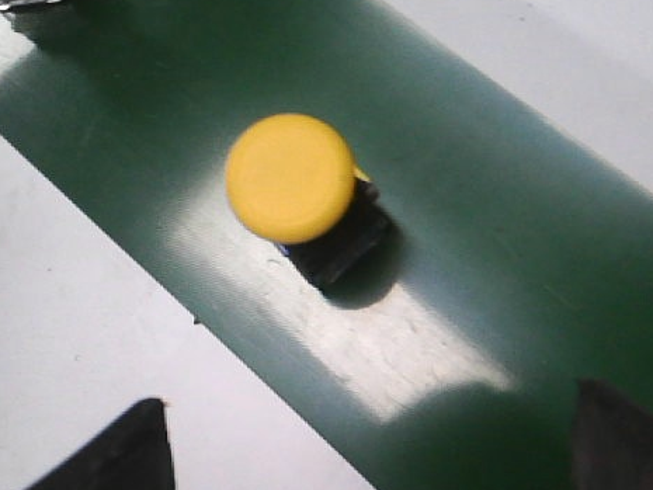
right shift needed to reach the yellow button? Answer yes or no. no
How deep is the yellow button relative to the fingertips, in the gripper's pointing direction? ~0.086 m
State the up/down offset of the yellow button from the gripper's pointing line in the gripper frame. up: 0.027 m
